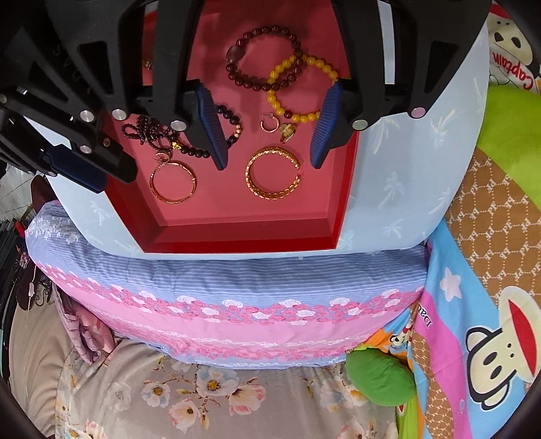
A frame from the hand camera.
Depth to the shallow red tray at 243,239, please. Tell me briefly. 9.4in.
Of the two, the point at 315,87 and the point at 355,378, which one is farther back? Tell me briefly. The point at 355,378 is more distant.
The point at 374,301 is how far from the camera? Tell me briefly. Its depth is about 14.0in.
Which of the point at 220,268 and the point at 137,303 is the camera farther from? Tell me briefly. Farther: the point at 137,303
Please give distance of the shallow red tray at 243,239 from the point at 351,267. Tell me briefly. The distance is about 8.1in.
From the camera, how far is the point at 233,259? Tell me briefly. Roughly 13.0in.
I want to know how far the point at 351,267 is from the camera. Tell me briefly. That's 13.2in.
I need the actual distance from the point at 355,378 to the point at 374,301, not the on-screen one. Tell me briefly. Around 21.8in, point to point.
